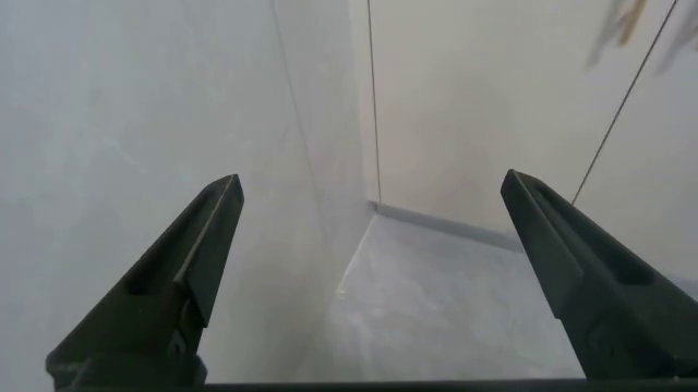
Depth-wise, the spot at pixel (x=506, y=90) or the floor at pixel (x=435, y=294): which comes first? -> The spot at pixel (x=506, y=90).
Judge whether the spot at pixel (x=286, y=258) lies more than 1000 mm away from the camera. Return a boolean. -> False
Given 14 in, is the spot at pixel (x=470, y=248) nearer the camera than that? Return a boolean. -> False
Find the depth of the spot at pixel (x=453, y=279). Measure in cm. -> ~83.1 cm.
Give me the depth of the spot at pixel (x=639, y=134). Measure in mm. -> ~521 mm.
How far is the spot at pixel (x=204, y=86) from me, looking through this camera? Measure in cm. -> ~34.5 cm.
